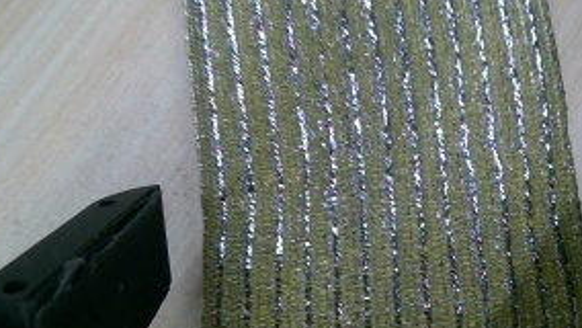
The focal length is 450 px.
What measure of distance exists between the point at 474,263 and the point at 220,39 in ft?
0.272

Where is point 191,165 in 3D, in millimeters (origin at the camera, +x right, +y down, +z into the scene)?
(-25, 0, 116)

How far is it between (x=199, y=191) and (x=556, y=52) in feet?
0.332

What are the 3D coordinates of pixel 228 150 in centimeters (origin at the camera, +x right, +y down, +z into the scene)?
(-1.5, -0.3, 11.3)

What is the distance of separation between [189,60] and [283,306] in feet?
0.227

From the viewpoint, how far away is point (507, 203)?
0.092 meters

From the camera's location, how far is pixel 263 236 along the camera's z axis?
10.7 centimetres

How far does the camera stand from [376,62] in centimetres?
11.3

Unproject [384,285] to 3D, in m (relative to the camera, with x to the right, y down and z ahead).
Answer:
(0.019, 0.025, 0.090)

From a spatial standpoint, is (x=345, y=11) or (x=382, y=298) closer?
(x=382, y=298)

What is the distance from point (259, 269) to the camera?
3.95 inches

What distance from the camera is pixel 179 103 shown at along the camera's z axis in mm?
120

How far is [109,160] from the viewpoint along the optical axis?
0.388ft

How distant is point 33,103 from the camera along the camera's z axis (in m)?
0.123

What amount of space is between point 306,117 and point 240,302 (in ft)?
0.155

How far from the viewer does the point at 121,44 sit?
12.4 centimetres

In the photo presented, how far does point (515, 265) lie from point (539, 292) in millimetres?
12

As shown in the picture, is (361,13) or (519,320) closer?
(519,320)

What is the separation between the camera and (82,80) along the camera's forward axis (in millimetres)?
123

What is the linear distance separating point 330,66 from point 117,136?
2.26 inches

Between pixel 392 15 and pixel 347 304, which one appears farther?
pixel 392 15
